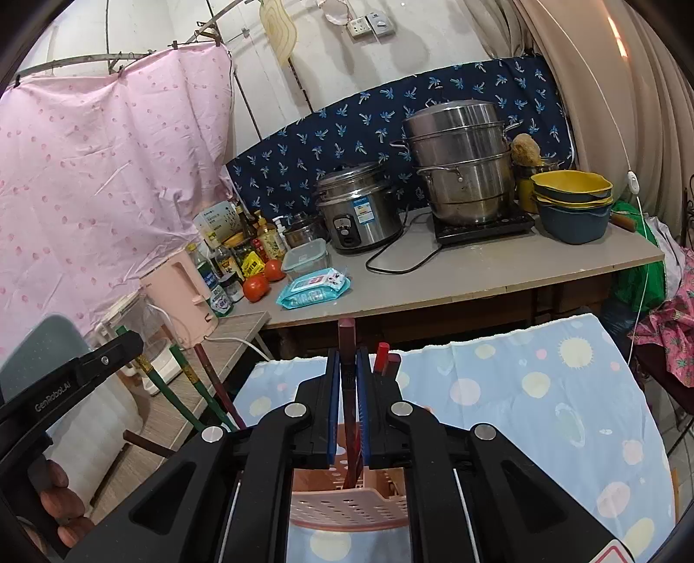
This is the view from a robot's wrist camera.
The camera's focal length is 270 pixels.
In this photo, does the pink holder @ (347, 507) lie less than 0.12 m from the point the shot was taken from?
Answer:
No.
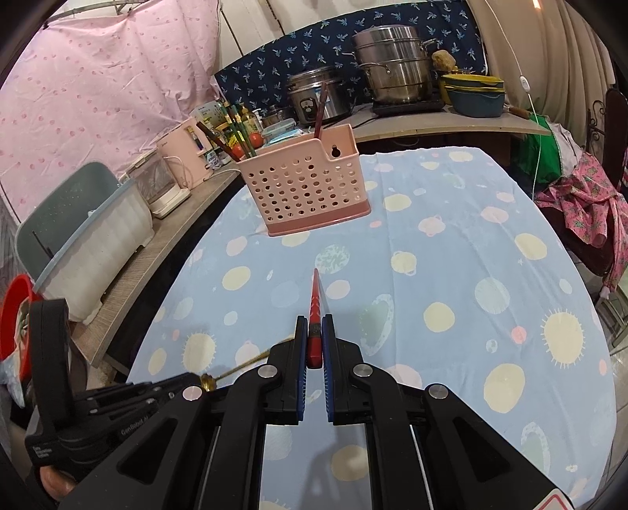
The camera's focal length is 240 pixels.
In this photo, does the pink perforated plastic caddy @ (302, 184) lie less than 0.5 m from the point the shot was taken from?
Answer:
Yes.
